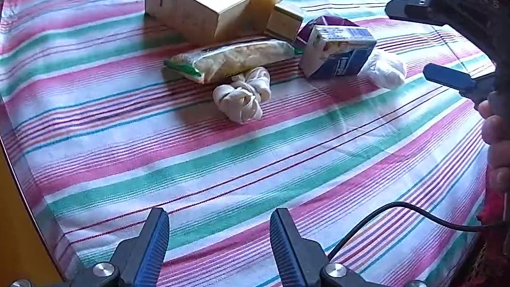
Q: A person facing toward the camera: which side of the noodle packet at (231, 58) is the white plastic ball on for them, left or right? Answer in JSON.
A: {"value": "left"}
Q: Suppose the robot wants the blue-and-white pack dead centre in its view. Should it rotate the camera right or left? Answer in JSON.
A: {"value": "right"}
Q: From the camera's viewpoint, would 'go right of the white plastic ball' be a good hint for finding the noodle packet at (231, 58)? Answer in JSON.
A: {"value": "no"}
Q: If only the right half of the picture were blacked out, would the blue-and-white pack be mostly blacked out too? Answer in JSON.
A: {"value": "yes"}
